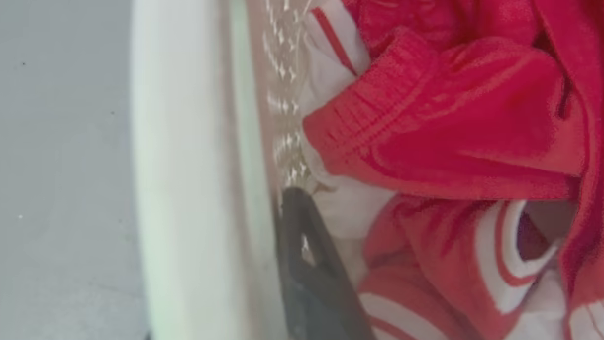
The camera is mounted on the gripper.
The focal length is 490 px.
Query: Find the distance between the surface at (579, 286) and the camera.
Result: About 158 mm
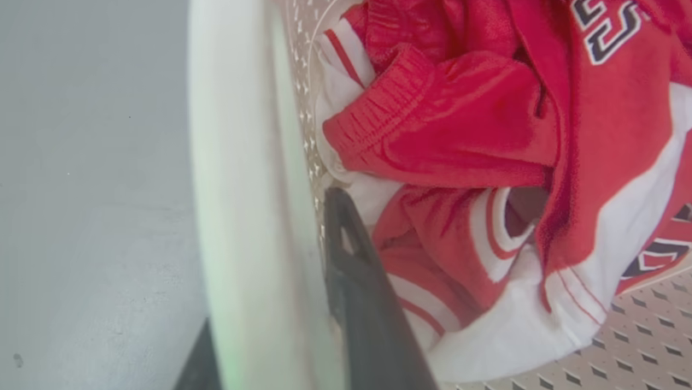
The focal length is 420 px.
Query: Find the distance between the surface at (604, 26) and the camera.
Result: About 135 mm
